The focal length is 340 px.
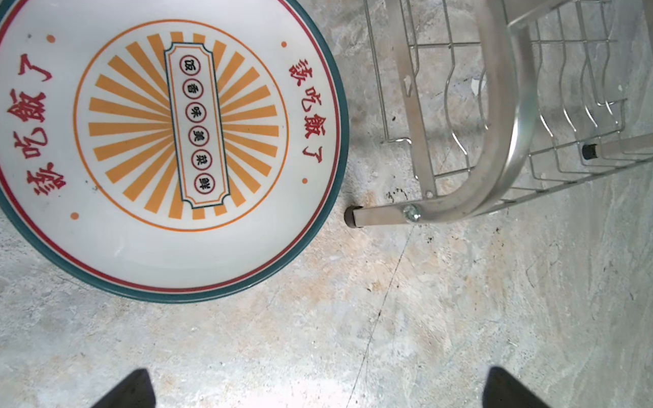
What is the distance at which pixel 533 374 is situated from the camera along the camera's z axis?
1.109ft

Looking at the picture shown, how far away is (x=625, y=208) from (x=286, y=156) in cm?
42.8

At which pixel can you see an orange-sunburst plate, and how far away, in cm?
(158, 115), 20.4 cm

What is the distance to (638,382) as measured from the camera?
1.340 feet

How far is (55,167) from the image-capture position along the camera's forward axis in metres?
0.177

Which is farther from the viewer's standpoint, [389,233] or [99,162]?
[389,233]

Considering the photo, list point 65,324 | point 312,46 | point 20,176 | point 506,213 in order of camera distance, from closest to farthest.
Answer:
point 20,176, point 65,324, point 312,46, point 506,213

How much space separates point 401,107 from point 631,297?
0.365 m

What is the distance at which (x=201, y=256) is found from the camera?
8.15 inches

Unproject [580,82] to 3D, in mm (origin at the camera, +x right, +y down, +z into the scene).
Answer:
(290, -131, 392)

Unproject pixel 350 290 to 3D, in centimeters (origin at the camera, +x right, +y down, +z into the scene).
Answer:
(1.8, 6.0, 26.0)

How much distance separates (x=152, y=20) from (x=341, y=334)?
233 millimetres

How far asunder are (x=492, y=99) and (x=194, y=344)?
204mm

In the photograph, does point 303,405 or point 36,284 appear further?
point 303,405

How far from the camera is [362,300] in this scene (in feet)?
0.865

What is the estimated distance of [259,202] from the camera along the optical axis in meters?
0.227

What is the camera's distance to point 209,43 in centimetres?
21.6

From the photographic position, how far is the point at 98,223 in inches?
7.28
